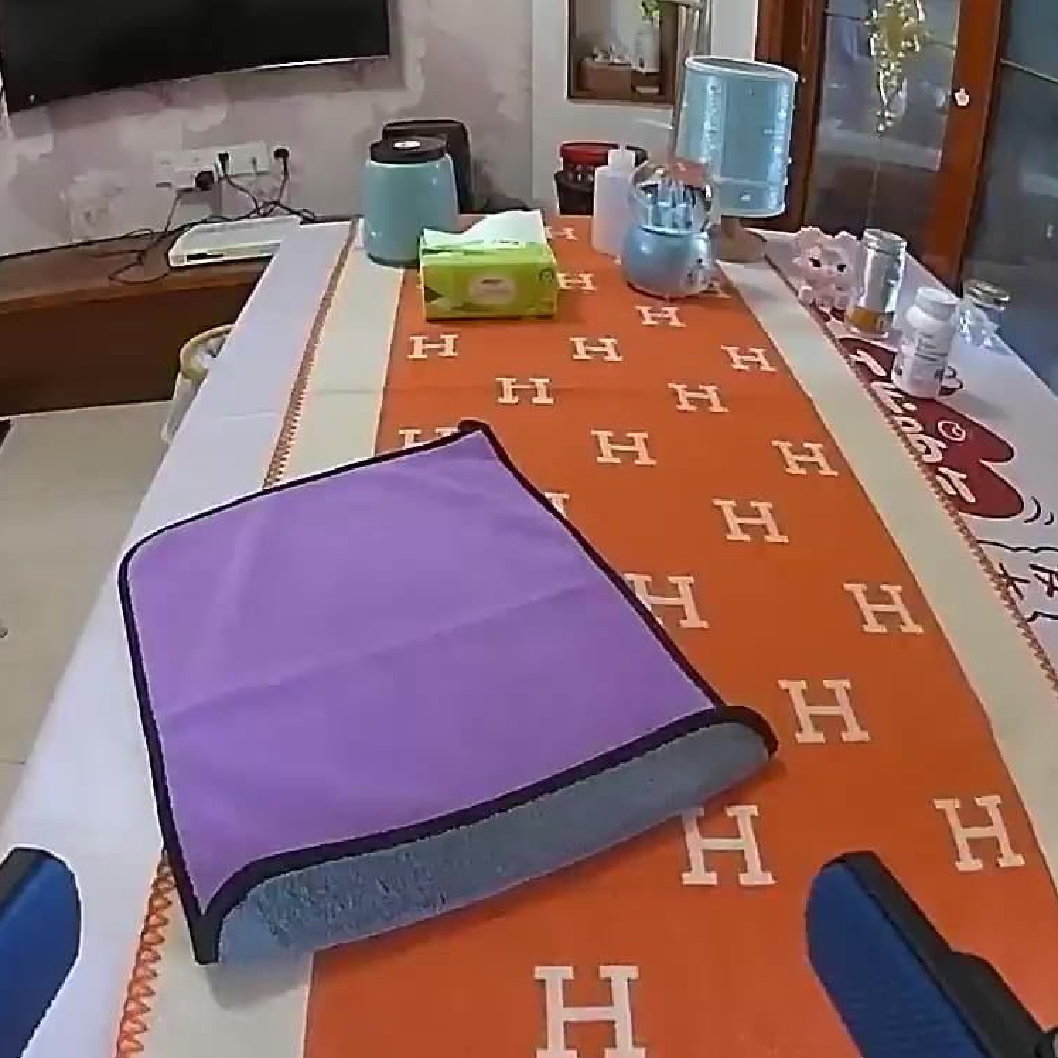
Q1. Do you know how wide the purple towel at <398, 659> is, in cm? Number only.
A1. 30

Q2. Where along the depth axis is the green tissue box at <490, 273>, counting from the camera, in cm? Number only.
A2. 80

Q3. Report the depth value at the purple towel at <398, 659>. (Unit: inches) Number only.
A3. 19

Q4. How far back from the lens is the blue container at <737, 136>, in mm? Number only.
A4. 860

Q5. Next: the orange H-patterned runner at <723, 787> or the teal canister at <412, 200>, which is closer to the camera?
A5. orange H-patterned runner

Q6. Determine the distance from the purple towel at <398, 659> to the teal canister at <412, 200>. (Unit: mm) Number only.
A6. 642

